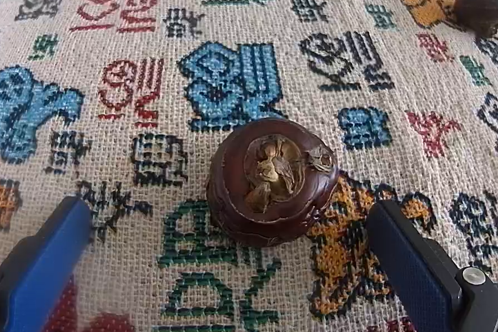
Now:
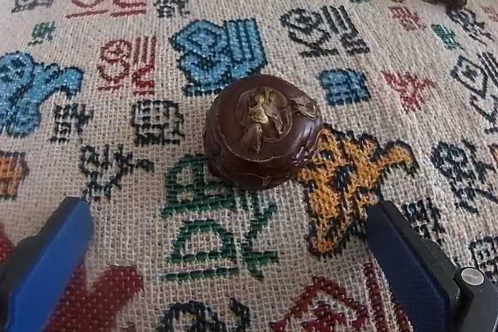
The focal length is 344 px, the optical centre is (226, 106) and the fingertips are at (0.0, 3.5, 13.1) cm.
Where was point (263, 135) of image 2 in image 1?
[272, 193]
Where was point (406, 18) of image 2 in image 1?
[434, 47]
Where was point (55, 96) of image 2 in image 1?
[52, 120]
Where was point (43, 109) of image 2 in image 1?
[39, 135]
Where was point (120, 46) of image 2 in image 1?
[124, 67]
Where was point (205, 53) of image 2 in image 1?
[215, 82]
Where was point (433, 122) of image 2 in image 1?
[456, 171]
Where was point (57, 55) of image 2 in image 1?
[57, 73]
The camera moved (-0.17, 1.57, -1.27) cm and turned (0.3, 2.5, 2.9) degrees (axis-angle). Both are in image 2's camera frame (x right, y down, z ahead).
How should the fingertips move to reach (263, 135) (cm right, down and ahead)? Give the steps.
Same point in image 1: (272, 193)
Lens distortion: small
With the camera's turn undone = (272, 193) rotated by (-0.3, -2.5, -2.9) degrees = (261, 192)
Shift in y = 192 - 135 = 57 px
Pixels from centre = 192 - 106 = 86 px
Depth = (focal length × move down - pixels from centre × move ahead) / shift = (344 × 1.57 - 86 × (-1.27)) / 57 = (540.08 - (-109.22)) / 57 = 649.3 / 57 = 11.4 cm
Right of the camera = (x - centre x) × depth / focal length = (263 - 226) × 11.4 / 344 = 1.2 cm
Down from the camera = (y - centre y) × depth / focal length = (135 - 106) × 11.4 / 344 = 1.0 cm
Offset = (right, down, depth) - fingertips = (1.2, 1.0, 11.4) - (0.0, 3.5, 13.1) = (1.2, -2.5, -1.7) cm
If I closed now, would that point be between the fingertips? no
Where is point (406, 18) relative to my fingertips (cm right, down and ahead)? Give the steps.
Same point in image 1: (434, 47)
Lens distortion: too large to triangulate
Depth ≈ 18.3 cm
Right of the camera ≈ 10.9 cm
Down from the camera ≈ -5.4 cm
Offset = (right, down, depth) - fingertips = (10.9, -5.4, 18.3) - (0.0, 3.5, 13.1) = (10.9, -8.9, 5.2) cm
If I closed now, would that point be between the fingertips? no
